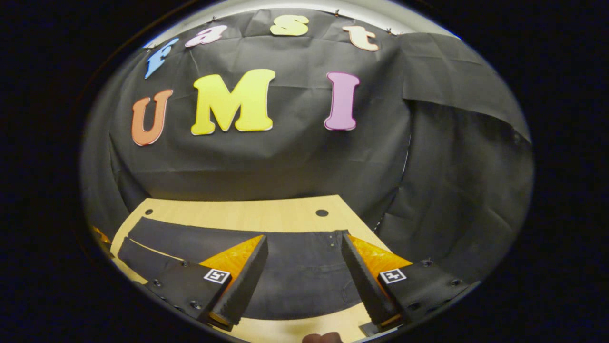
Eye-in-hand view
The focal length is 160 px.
[request] Is the jeans at 295,271 nearer to the point the photo was taken from than the spot at pixel 376,92?
[reply] Yes.
[request] Looking from the camera, how much further away is the spot at pixel 389,239 than the spot at pixel 247,75?
[reply] Around 16.8 inches.
[request] For the log: distance between the spot at pixel 389,239 and the jeans at 295,271?
[reply] Around 35.6 inches.
